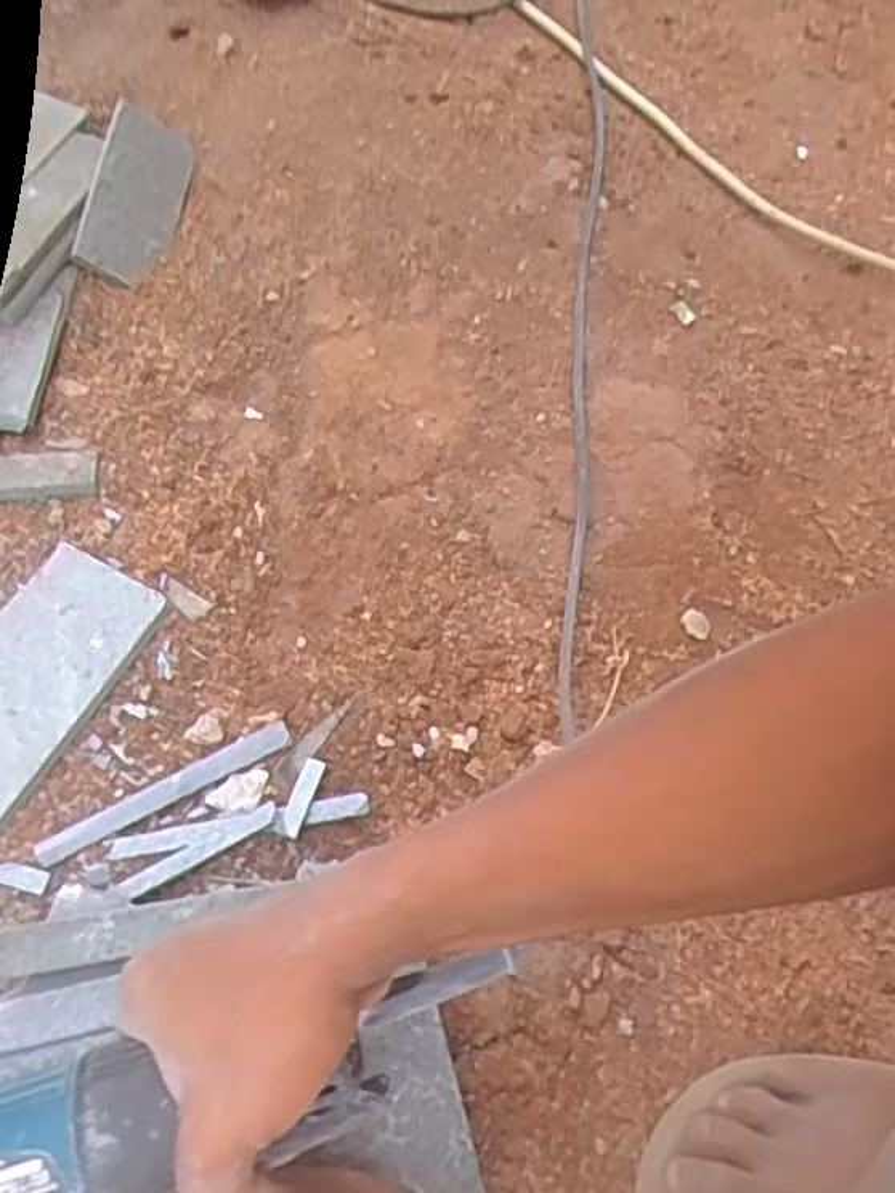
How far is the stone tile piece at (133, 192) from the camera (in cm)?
70.9
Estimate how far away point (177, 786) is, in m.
0.51
